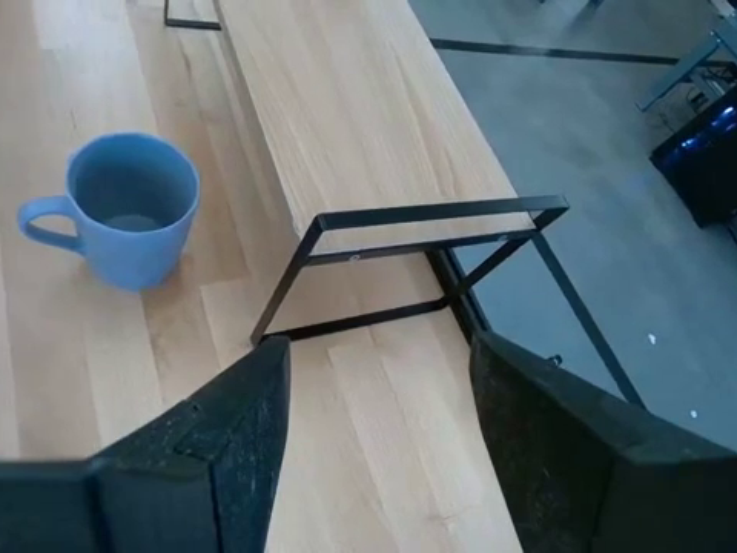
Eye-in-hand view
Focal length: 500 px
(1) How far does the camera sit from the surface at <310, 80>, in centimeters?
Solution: 37.7 cm
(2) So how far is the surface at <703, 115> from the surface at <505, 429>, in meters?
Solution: 3.167 m
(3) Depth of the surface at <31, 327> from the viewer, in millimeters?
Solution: 346 mm
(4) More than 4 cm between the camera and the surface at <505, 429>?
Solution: yes
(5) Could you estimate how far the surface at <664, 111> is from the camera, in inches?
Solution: 125.9 in
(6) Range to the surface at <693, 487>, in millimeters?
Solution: 51 mm
